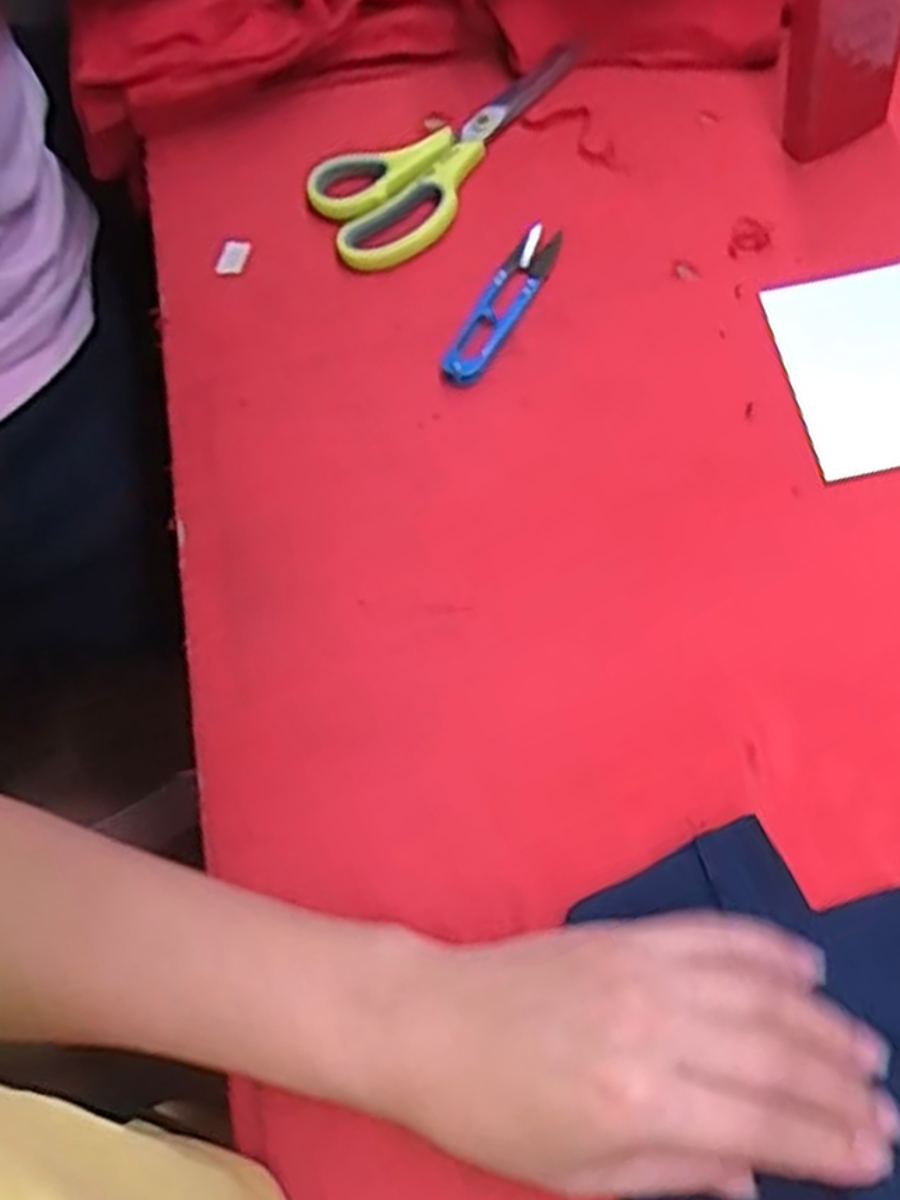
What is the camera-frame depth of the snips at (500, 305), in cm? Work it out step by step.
Edge pixels: (557, 230), (455, 387)
True size across the line of sight ≈ 9.0 cm
Size in pixels = √((557 - 455)² + (387 - 230)²) = 187 px
Focal length ≈ 1060 px
Depth = focal length · true size / size in pixels = 1060 · 9.0 / 187 = 51.0 cm
